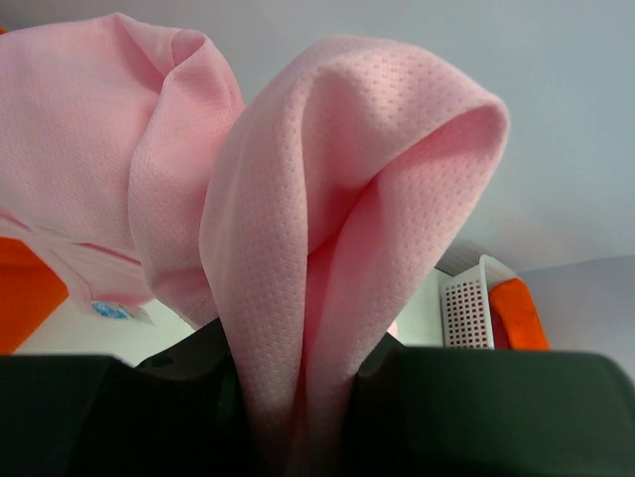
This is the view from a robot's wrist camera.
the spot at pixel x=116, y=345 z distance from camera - 0.317 m
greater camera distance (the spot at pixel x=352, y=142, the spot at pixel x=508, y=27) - the spot at pixel x=508, y=27
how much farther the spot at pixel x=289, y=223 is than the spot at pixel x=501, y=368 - 0.038 m
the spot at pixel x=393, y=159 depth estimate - 0.072 m
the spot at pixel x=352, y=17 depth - 0.298 m
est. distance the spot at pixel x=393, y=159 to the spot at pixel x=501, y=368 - 0.047 m
